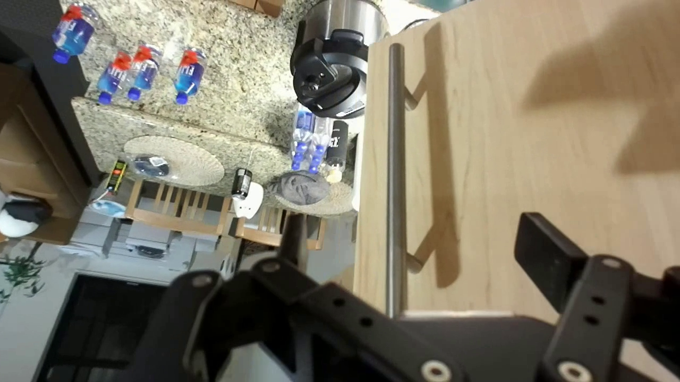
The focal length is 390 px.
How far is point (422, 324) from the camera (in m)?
0.093
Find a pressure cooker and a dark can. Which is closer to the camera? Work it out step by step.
Pressure cooker: pixel (343, 24), depth ≈ 88.8 cm
Dark can: pixel (244, 175), depth ≈ 154.4 cm
Compare the depths: 88.8 < 154.4
Closer: pressure cooker
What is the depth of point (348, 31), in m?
0.842
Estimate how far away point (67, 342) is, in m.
4.188
